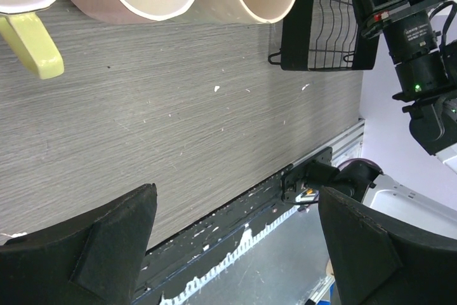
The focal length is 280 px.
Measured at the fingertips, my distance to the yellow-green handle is 0.150 meters.
